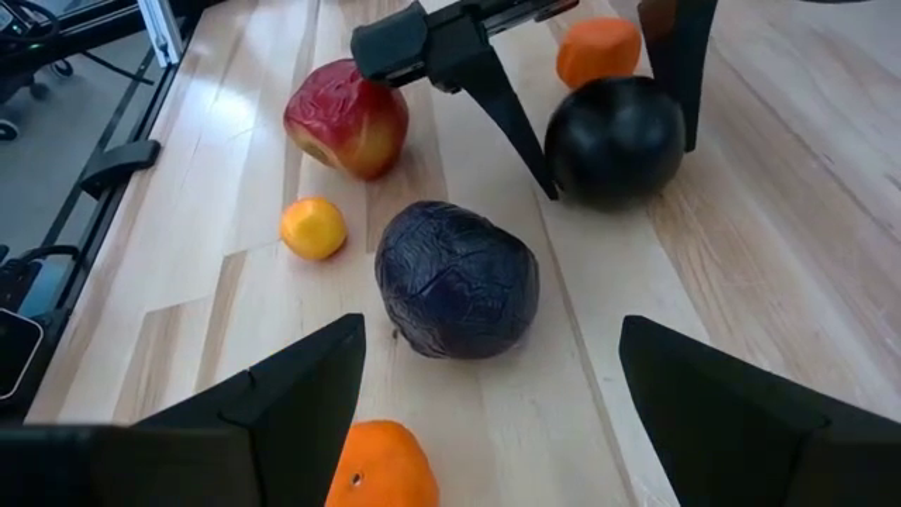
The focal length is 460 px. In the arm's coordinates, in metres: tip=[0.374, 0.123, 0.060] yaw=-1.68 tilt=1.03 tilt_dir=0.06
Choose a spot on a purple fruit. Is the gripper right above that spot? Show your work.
Purple fruit: at (458, 279)
Going straight down, the gripper lands at: (536, 426)
Gap right in the picture: about -0.016 m
Gap up in the picture: about 0.033 m
Picture right, in the arm's axes = (cos(yaw), sin(yaw)) = (cos(-1.68), sin(-1.68)) = (-0.109, -0.994)
Picture up, in the arm's axes = (-sin(yaw), cos(yaw)) = (0.994, -0.109)
Move = gap right * picture right + gap up * picture up = -0.016 * (-0.109, -0.994) + 0.033 * (0.994, -0.109) = (0.035, 0.012) m
Goal = tip + move = (0.374, 0.123) + (0.035, 0.012) = (0.409, 0.135) m
Distance to move = sqrt(0.035^2 + 0.012^2) = 0.037 m
Lined up (within 0.02 m)? 0.037 >= 0.02, so no
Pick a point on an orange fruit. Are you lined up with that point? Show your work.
Orange fruit: at (373, 472)
Going straight down, the gripper lands at: (536, 426)
Gap right in the picture: about -0.048 m
Gap up in the picture: about -0.018 m
Picture right, in the arm's axes = (cos(yaw), sin(yaw)) = (cos(-1.68), sin(-1.68)) = (-0.109, -0.994)
Picture up, in the arm's axes = (-sin(yaw), cos(yaw)) = (0.994, -0.109)
Move = gap right * picture right + gap up * picture up = -0.048 * (-0.109, -0.994) + (-0.018) * (0.994, -0.109) = (-0.013, 0.050) m
Goal = tip + move = (0.374, 0.123) + (-0.013, 0.050) = (0.361, 0.173) m
Distance to move = sqrt((-0.013)^2 + 0.050^2) = 0.052 m
Lined up (within 0.02 m)? 0.052 >= 0.02, so no
